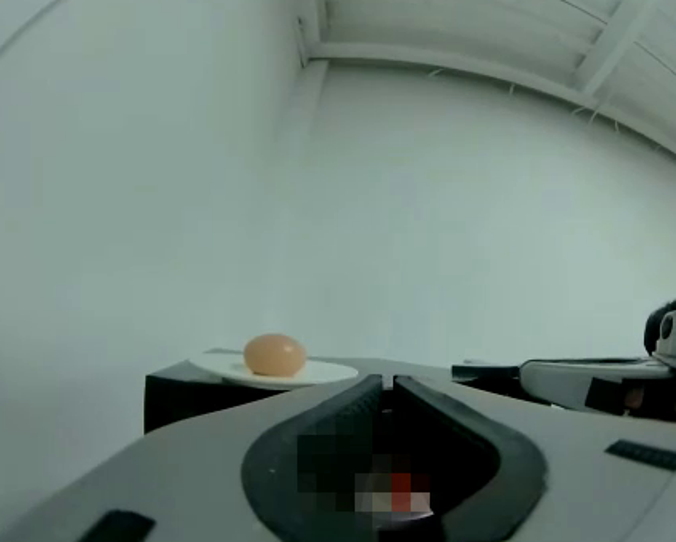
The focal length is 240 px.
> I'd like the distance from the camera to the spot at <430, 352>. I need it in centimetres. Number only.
90.7
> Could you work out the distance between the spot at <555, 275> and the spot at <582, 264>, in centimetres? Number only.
23.0
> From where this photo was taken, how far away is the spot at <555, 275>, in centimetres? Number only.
89.3
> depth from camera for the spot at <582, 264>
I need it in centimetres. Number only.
87.7
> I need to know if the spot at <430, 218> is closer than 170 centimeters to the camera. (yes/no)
Yes
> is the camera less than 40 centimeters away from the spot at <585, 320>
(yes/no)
No
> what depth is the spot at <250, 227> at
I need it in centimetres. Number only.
102.6
